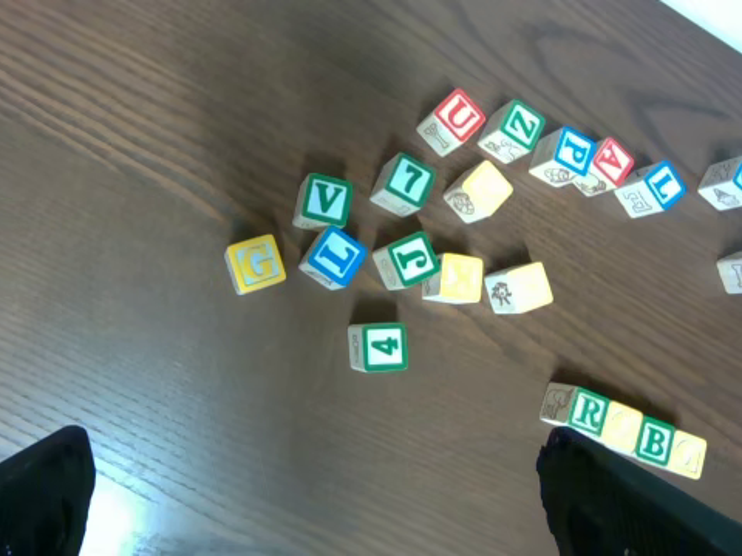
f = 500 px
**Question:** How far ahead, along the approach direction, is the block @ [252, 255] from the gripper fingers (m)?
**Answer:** 0.213 m

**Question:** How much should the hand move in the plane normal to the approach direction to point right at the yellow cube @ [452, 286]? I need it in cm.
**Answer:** Right by 9.4 cm, down by 8.2 cm

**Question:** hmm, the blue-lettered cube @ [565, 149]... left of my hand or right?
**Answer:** Right

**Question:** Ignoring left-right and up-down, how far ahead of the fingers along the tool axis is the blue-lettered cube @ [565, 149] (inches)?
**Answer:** 11.9 in

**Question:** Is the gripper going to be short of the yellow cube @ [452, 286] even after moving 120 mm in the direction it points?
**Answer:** Yes

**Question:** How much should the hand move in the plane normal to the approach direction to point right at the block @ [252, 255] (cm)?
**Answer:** Left by 3.7 cm, down by 5.1 cm

